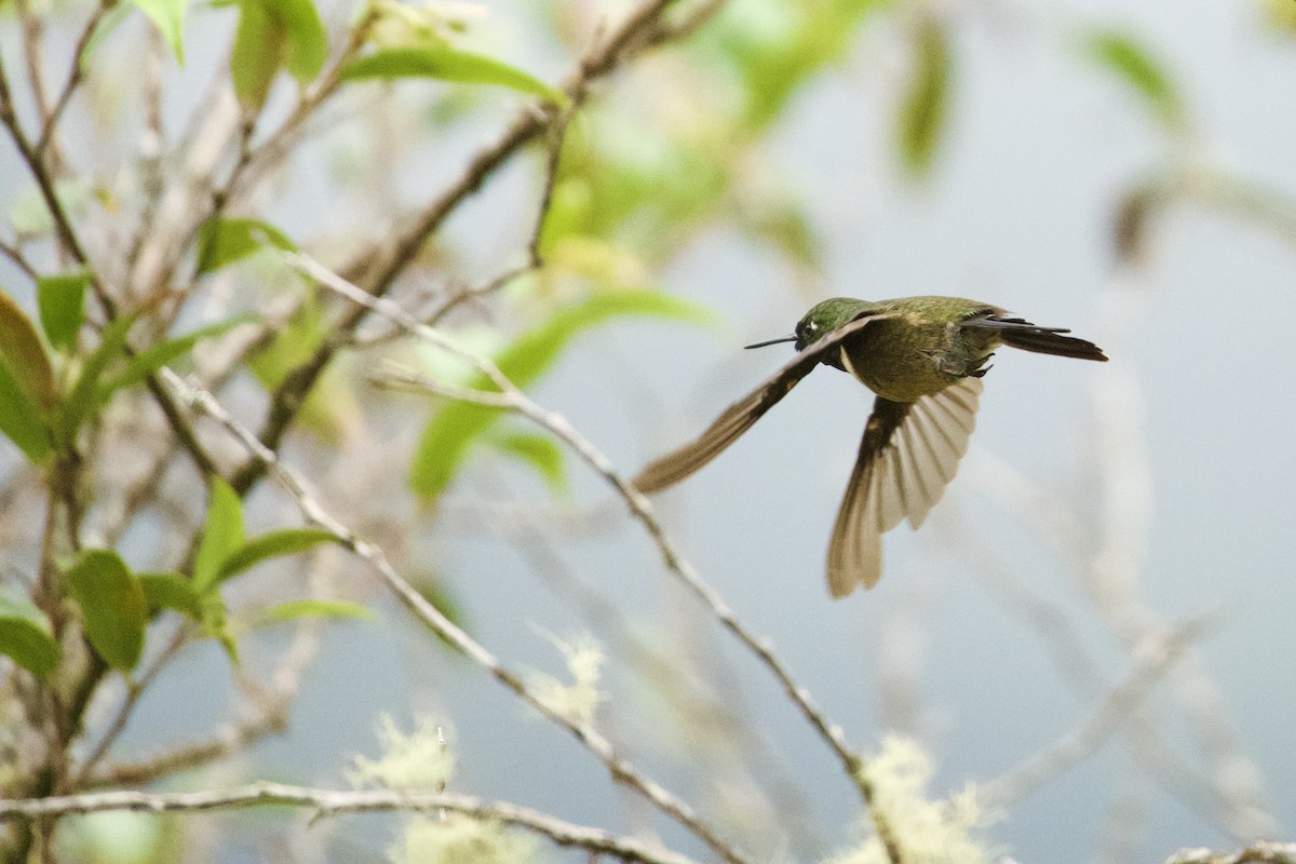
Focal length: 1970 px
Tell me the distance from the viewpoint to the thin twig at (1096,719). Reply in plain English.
The depth is 67.2 cm.
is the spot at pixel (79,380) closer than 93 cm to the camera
yes
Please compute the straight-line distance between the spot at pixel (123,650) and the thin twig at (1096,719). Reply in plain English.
It comes to 32.3 cm.
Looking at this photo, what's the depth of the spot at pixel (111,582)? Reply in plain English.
58.4 cm from the camera.
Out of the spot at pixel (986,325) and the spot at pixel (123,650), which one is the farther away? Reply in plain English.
The spot at pixel (123,650) sits farther back.
